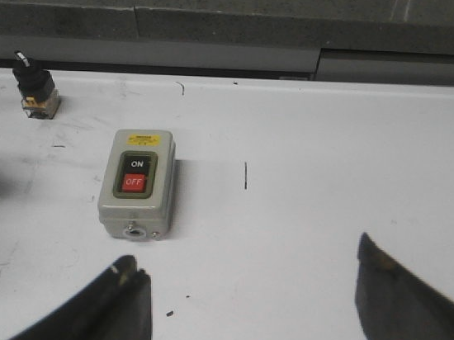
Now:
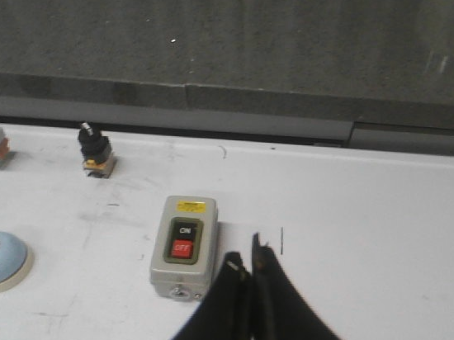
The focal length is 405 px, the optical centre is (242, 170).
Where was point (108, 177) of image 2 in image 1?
[52, 117]
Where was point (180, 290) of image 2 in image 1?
[134, 228]
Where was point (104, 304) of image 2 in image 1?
[50, 249]
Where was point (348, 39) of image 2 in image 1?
out of view
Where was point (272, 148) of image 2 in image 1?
[235, 82]
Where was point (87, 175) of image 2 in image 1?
[29, 116]
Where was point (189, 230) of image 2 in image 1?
[142, 164]
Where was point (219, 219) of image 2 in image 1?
[177, 156]
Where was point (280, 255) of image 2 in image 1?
[243, 189]
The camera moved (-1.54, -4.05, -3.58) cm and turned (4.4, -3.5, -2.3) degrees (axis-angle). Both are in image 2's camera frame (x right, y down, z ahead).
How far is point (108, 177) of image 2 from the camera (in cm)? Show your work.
In image 1: (52, 117)
Lens distortion: small
Without the rotation = (52, 117) rotated by (-4.4, 3.5, 2.3) degrees = (84, 143)
Parallax in y = 143 - 177 = -34 px
Pixels from centre = 143 - 170 = -27 px
Depth = (focal length * move down - pixels from centre * move ahead) / parallax = (405 * (-4.05) - (-27) * (-3.58)) / (-34) = (-1640.25 - 96.66) / (-34) = -1736.91 / (-34) = 51.1 cm
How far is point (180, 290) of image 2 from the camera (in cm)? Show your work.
In image 1: (134, 228)
Lens distortion: small
Without the rotation = (134, 228) rotated by (-4.4, 3.5, 2.3) degrees = (156, 255)
Parallax in y = 255 - 290 = -35 px
Pixels from centre = 255 - 170 = 85 px
Depth = (focal length * move down - pixels from centre * move ahead) / parallax = (405 * (-4.05) - 85 * (-3.58)) / (-35) = (-1640.25 - (-304.3)) / (-35) = -1335.95 / (-35) = 38.2 cm
